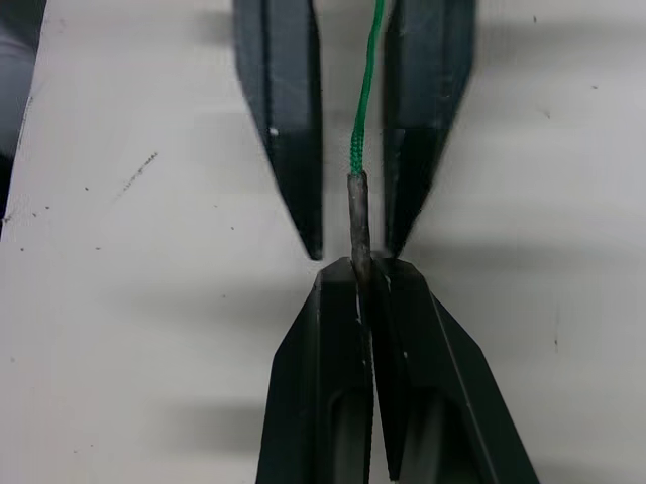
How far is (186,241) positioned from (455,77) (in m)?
0.086

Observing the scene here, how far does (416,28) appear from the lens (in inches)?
2.62

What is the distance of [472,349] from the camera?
6.7cm

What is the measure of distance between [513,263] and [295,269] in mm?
61

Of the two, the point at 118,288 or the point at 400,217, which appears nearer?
the point at 400,217

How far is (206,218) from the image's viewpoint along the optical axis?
0.389 feet

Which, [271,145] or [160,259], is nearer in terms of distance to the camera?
[271,145]

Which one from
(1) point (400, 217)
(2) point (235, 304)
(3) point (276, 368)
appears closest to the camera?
(3) point (276, 368)

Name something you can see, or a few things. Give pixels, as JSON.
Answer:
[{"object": "green lace", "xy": [358, 211]}]

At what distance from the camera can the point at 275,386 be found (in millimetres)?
64

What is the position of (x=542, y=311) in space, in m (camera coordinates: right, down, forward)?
(0.061, 0.020, 0.108)

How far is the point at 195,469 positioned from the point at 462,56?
0.388ft

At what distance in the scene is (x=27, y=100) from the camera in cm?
13.1

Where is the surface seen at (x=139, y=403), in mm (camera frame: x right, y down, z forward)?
(-52, 47, 112)

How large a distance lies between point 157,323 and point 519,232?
10.6 centimetres

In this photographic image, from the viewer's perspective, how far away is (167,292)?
0.116 meters

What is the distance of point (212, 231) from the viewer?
11.8 centimetres

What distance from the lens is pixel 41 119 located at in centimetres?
12.9
